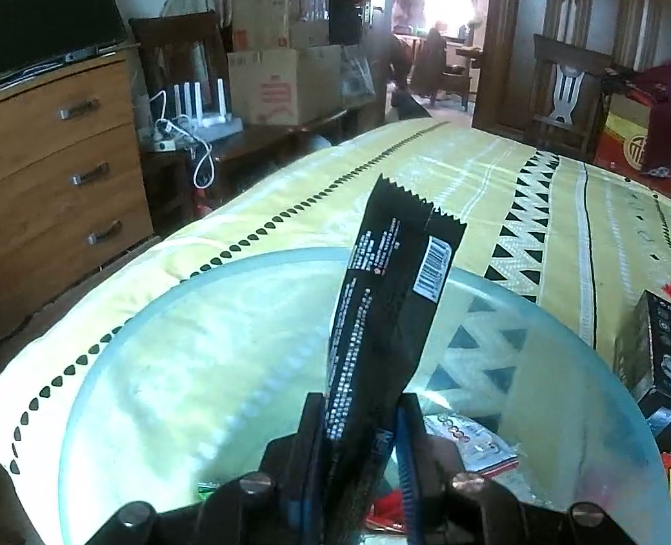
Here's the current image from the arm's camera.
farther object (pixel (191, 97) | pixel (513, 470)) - pixel (191, 97)
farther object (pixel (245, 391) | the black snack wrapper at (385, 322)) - pixel (245, 391)
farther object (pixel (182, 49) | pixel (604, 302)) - pixel (182, 49)
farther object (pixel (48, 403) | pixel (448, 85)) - pixel (448, 85)
